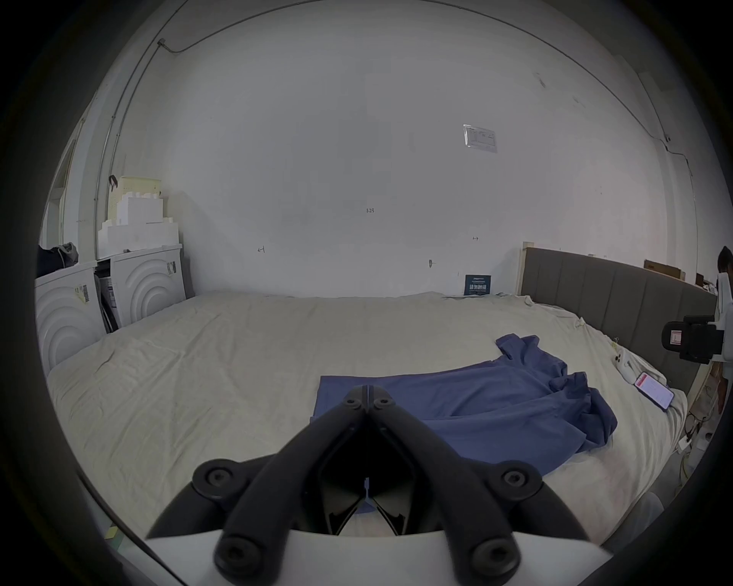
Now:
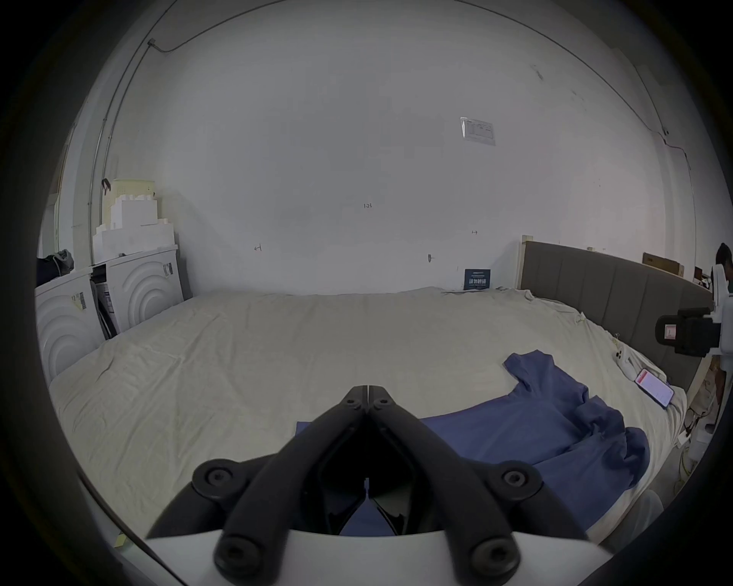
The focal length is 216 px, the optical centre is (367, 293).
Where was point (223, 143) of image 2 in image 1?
[230, 145]
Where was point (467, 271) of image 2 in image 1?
[468, 277]
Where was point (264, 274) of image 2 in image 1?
[267, 275]
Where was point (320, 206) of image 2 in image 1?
[323, 210]
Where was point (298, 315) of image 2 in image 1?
[299, 315]
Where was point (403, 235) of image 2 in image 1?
[405, 240]
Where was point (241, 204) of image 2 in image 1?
[246, 206]
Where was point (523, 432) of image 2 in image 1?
[520, 431]
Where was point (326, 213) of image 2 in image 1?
[329, 217]
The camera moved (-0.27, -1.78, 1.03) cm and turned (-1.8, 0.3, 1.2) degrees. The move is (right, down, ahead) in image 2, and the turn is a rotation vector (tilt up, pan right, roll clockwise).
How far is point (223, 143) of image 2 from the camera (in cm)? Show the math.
Match in image 1: (230, 145)
Lens distortion: too large to triangulate
Depth by eye: about 94.5 cm
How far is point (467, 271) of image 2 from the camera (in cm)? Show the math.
Match in image 1: (468, 277)
Lens distortion: too large to triangulate
Depth by eye: about 117.9 cm
